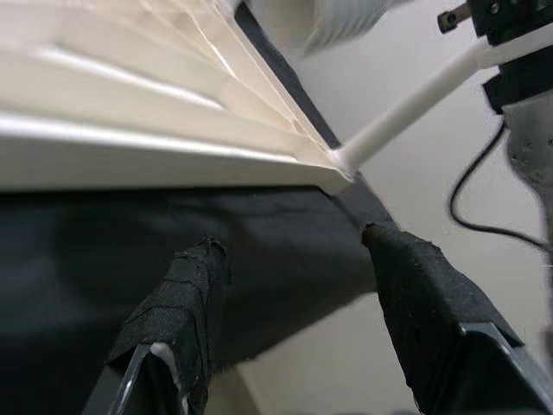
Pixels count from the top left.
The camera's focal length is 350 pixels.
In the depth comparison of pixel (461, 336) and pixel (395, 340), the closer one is pixel (461, 336).
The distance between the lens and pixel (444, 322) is 0.06 metres.
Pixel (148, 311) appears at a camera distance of 0.07 metres.
